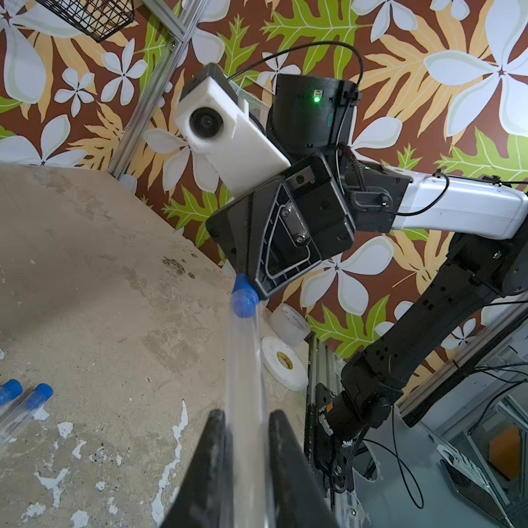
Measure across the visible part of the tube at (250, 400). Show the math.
True size ≈ 1.3 cm
Edge pixels: (225, 402), (265, 400)
Apparent size = sqrt((265 - 225)^2 + (402 - 400)^2) = 40 px
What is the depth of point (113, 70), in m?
0.666
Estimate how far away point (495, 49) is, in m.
0.607
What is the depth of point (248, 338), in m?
0.119
